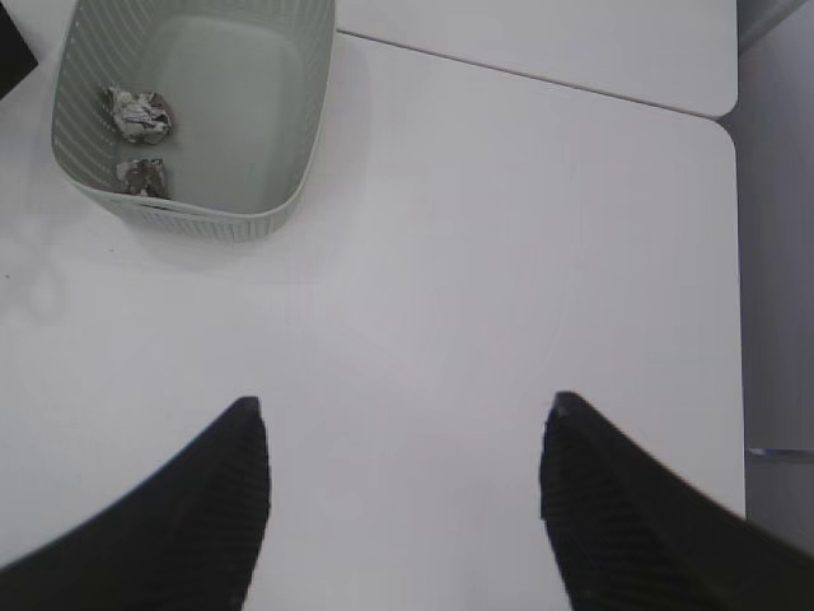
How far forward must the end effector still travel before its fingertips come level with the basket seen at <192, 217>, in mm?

263 millimeters

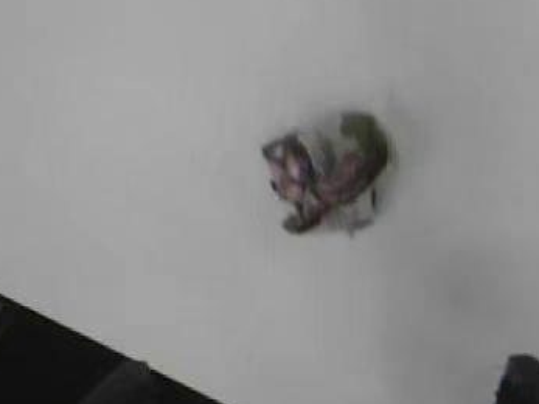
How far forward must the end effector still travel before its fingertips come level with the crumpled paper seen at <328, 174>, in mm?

140 millimeters

